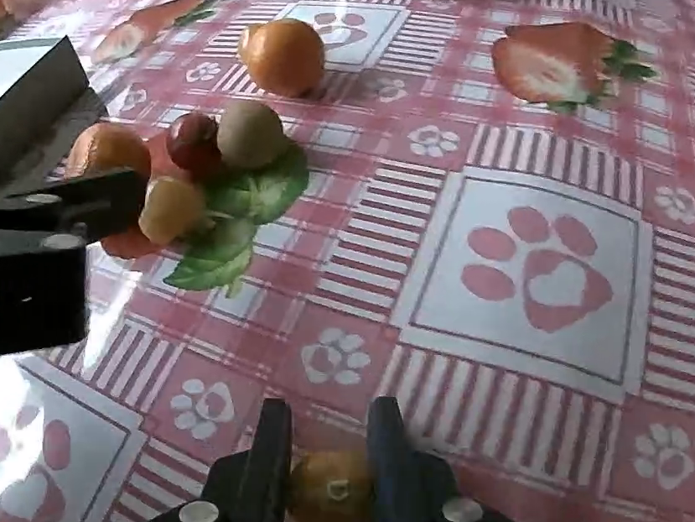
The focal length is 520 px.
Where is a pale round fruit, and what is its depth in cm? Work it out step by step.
Location: (252, 138)
Endpoints: (218, 145), (281, 121)
Span in the image = √((281 − 218)² + (145 − 121)²) = 67 px
True span ≈ 2.4 cm
Depth = focal length × true span ÷ span in the image = 520 × 2.4 ÷ 67 = 18.6 cm
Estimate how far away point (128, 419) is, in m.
0.14
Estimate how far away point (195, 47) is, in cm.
26.0
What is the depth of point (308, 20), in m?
0.26
